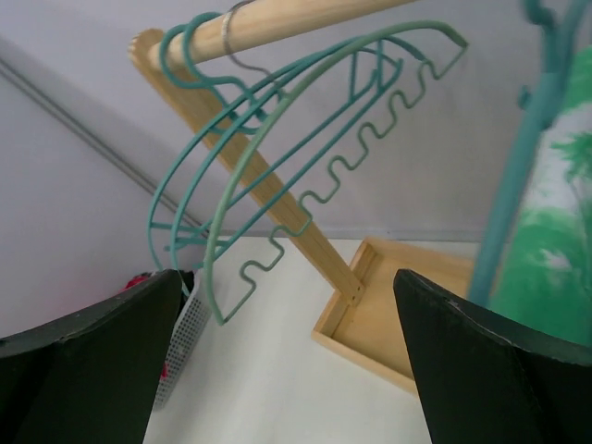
Comparing how far the point at (313, 272) and the point at (265, 19) are from the camera, the nearer is the point at (265, 19).
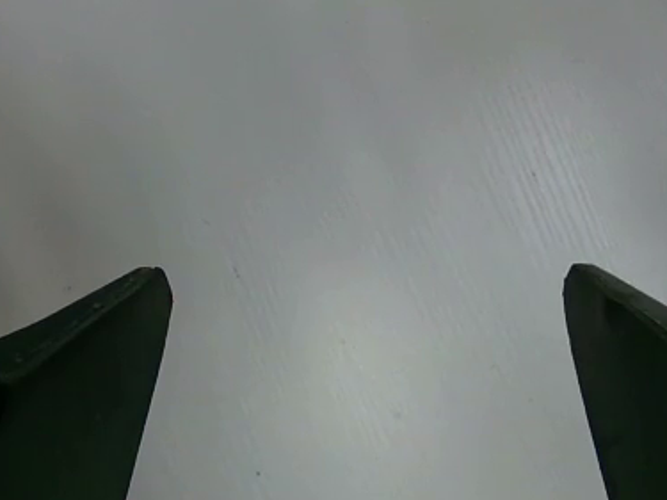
Comparing how far the point at (244, 420) and the point at (75, 486) are from the camera, the nearer is the point at (75, 486).
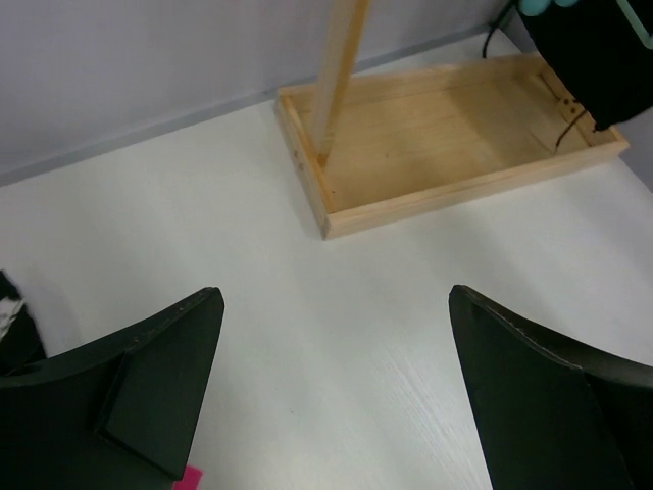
Comparing how far the point at (146, 440) and the point at (464, 272) are from the camera, the nearer is the point at (146, 440).
